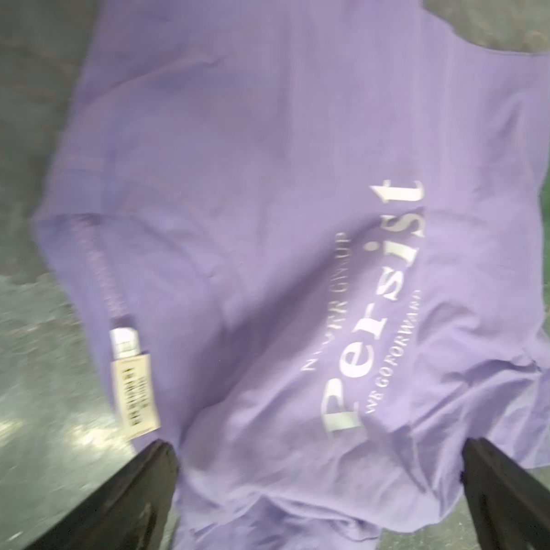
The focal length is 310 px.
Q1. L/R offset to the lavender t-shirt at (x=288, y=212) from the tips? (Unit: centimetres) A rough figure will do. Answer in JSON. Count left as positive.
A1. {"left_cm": 2}

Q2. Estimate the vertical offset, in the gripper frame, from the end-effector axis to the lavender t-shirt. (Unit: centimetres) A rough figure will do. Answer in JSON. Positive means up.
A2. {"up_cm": 3}

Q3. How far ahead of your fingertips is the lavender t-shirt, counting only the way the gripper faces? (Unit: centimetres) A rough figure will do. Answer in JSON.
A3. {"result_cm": 14}

